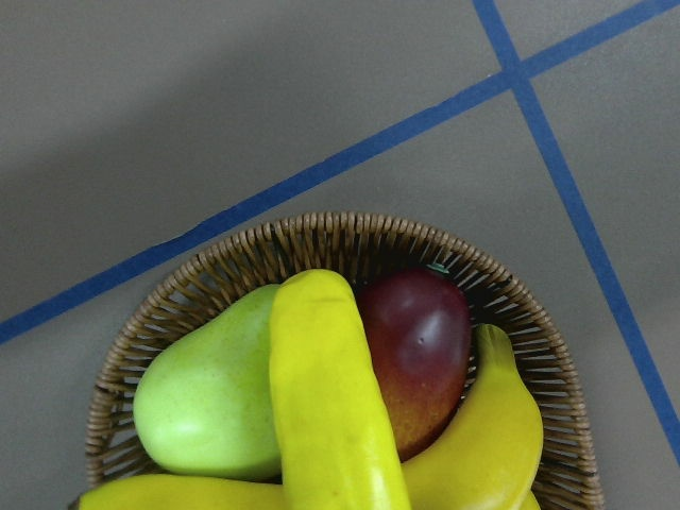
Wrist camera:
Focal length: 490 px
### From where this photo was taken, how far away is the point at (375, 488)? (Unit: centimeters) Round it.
Looks like 15cm.

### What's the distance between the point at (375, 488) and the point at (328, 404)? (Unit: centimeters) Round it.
I get 3cm.

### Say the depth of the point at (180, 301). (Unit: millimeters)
227mm or so.

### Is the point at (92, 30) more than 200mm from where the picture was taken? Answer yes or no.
Yes.

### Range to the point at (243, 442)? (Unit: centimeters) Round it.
It's 19cm away.

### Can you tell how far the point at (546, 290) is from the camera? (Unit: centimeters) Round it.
It's about 27cm away.

